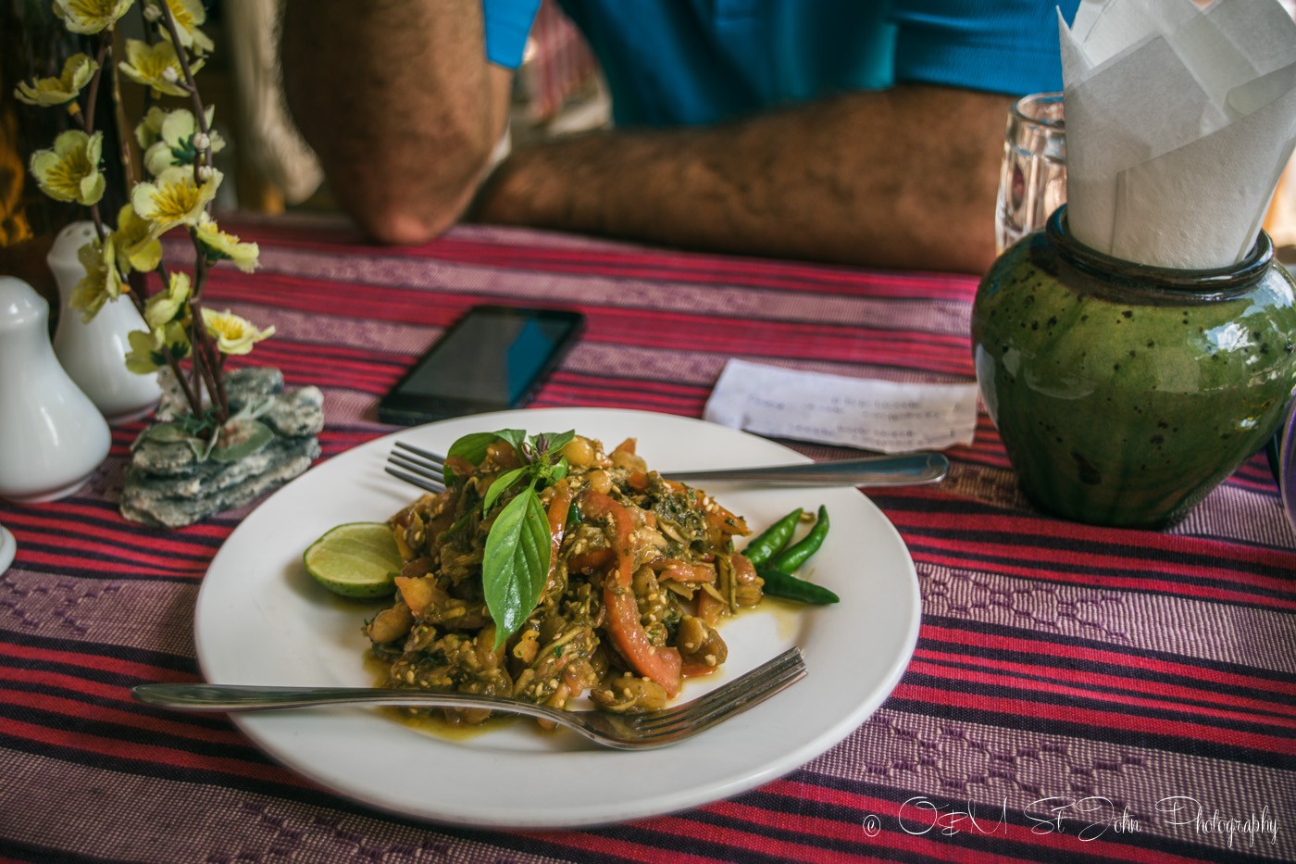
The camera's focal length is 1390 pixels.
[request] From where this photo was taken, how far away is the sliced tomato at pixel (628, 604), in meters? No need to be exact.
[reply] From the viewpoint of this photo, the sliced tomato at pixel (628, 604) is 0.43 m away.
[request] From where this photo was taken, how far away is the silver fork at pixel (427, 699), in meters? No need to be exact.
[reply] From the viewpoint of this photo, the silver fork at pixel (427, 699) is 0.40 m away.
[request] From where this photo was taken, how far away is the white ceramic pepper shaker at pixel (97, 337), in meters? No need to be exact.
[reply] From the viewpoint of this photo, the white ceramic pepper shaker at pixel (97, 337) is 0.56 m away.
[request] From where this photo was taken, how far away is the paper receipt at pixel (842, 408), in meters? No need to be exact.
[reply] From the viewpoint of this photo, the paper receipt at pixel (842, 408) is 0.59 m away.
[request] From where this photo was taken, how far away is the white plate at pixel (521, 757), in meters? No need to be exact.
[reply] From the viewpoint of this photo, the white plate at pixel (521, 757) is 0.39 m away.
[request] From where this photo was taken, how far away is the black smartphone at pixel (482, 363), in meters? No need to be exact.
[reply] From the viewpoint of this photo, the black smartphone at pixel (482, 363) is 0.62 m away.
